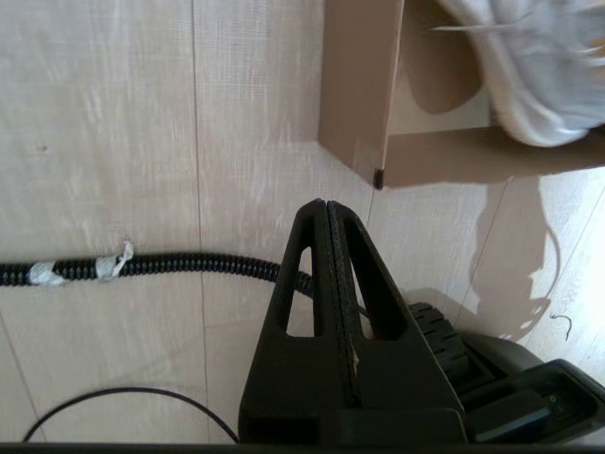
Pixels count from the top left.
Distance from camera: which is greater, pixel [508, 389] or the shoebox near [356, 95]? pixel [508, 389]
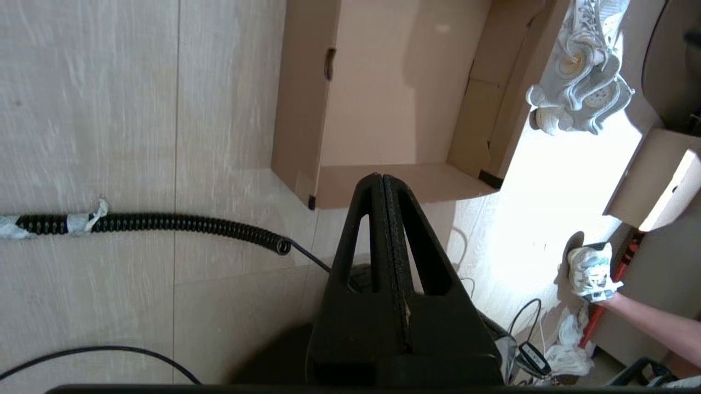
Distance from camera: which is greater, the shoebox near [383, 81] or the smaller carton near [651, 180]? the smaller carton
